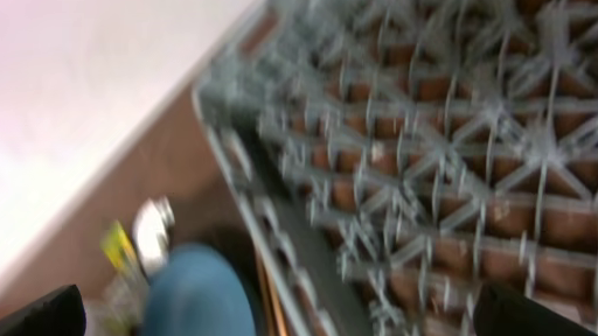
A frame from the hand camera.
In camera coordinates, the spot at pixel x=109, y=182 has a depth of 700 mm.
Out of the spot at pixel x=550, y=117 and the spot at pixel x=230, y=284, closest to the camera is the spot at pixel x=550, y=117.
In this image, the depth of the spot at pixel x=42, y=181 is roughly 663 mm.
